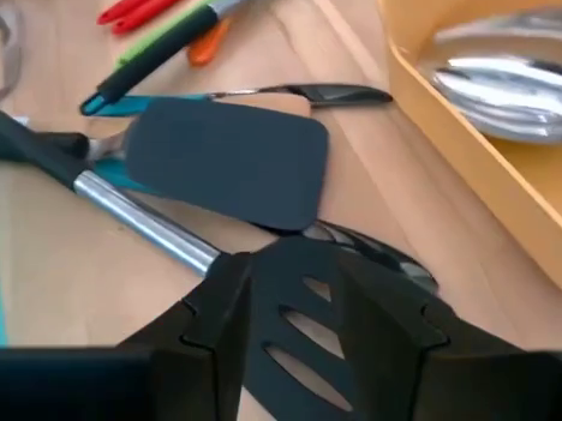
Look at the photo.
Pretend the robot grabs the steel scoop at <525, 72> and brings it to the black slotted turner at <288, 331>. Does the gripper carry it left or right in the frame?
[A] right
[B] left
B
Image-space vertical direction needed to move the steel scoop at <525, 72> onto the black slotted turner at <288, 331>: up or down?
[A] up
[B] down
B
